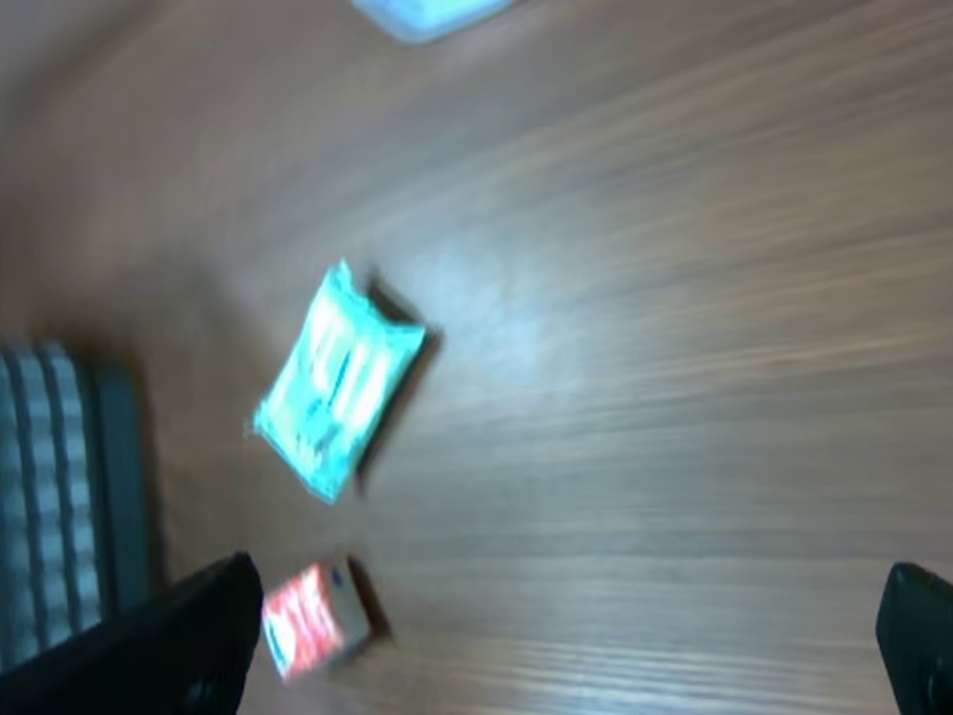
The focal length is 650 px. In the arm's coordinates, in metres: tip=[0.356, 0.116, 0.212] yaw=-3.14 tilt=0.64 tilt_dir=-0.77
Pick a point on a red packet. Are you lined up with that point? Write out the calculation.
Red packet: at (318, 628)
Where the gripper would land if it went straight down: (803, 436)
Offset right in the image ≈ -0.287 m
Offset up in the image ≈ -0.139 m
Image right, in the arm's axes = (cos(yaw), sin(yaw)) = (cos(-3.14), sin(-3.14)) = (-1.000, -0.002)
Image up, in the arm's axes = (-sin(yaw), cos(yaw)) = (0.002, -1.000)
Move = offset right × image right + offset up × image up = -0.287 × (-1.000, -0.002) + (-0.139) × (0.002, -1.000) = (0.287, 0.140) m
Goal = tip + move = (0.356, 0.116) + (0.287, 0.140) = (0.643, 0.256) m
Length of the move = √(0.287² + 0.140²) = 0.319 m
Lined up (within 0.02 m)? 0.319 ≥ 0.02, so no
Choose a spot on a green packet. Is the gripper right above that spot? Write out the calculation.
Green packet: at (322, 408)
Where the gripper would land if it went straight down: (803, 436)
Offset right in the image ≈ -0.284 m
Offset up in the image ≈ 0.001 m
Image right, in the arm's axes = (cos(yaw), sin(yaw)) = (cos(-3.14), sin(-3.14)) = (-1.000, -0.002)
Image up, in the arm's axes = (-sin(yaw), cos(yaw)) = (0.002, -1.000)
Move = offset right × image right + offset up × image up = -0.284 × (-1.000, -0.002) + 0.001 × (0.002, -1.000) = (0.284, 0.000) m
Goal = tip + move = (0.356, 0.116) + (0.284, 0.000) = (0.640, 0.116) m
Length of the move = √(0.284² + 0.000²) = 0.284 m
Lined up (within 0.02 m)? 0.284 ≥ 0.02, so no
